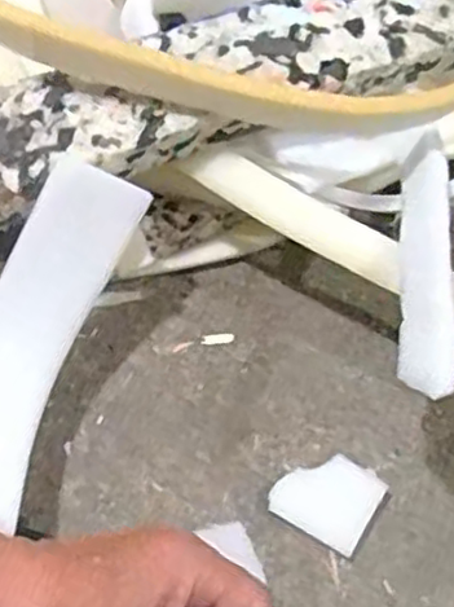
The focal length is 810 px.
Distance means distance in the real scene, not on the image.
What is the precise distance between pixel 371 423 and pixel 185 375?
0.405 ft

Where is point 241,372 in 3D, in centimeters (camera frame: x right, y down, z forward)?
(0.9, 4.5, 54.1)

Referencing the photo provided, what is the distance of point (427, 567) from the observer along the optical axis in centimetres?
48.2

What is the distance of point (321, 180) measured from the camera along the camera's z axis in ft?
1.70

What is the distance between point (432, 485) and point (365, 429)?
52 mm

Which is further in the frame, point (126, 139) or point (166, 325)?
point (166, 325)

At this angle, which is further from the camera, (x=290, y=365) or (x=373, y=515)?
(x=290, y=365)

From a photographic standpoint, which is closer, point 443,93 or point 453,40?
point 443,93

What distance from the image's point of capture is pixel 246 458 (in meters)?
0.51

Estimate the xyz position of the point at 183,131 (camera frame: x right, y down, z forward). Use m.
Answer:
(-0.026, -0.101, 0.474)

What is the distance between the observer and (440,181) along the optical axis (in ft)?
1.67

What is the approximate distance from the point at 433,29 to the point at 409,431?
254mm

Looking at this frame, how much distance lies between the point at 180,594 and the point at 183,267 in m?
0.29

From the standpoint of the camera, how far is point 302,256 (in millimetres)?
576

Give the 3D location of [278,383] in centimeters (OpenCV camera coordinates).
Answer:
(3.3, 5.2, 53.5)

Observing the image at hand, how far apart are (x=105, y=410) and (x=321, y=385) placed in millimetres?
142

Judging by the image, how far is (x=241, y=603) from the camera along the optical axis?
0.34 metres

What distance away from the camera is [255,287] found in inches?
22.38

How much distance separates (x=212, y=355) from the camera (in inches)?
21.50

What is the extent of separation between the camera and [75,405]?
0.53m

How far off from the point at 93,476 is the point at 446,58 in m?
0.35
